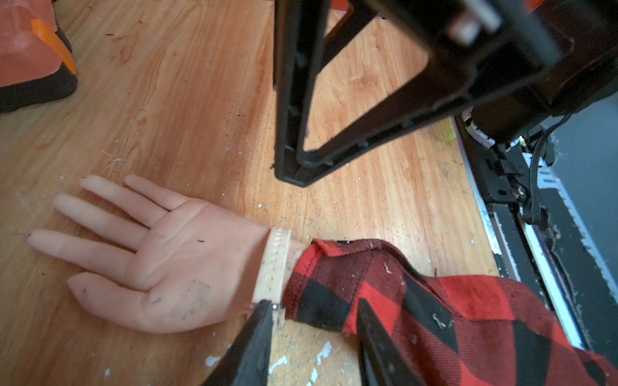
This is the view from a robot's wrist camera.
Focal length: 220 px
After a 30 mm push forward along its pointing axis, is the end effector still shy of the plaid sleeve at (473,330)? no
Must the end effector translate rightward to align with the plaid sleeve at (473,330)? yes
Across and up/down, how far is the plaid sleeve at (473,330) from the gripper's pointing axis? 97 mm right / 44 mm down
